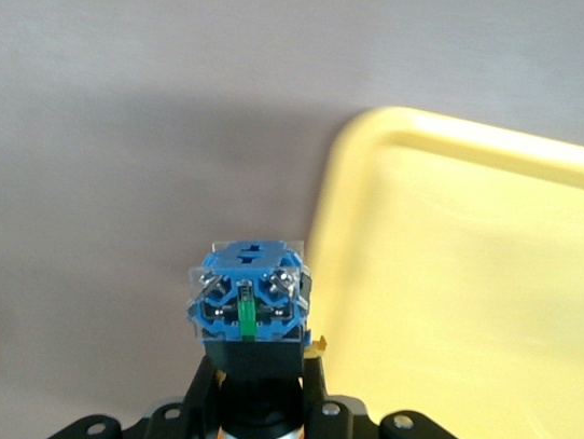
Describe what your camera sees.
A small blue component with clear sides and a green part is at my black gripper, with a yellow tray to the right on a plain grey surface.
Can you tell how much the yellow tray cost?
No, I can't tell its price from a photo.
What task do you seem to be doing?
Handling a small electronic part near a tray.
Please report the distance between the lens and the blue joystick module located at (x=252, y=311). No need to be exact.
~12 centimeters.
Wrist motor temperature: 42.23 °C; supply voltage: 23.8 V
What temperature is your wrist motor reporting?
My wrist motor is reporting 42.23 °C.
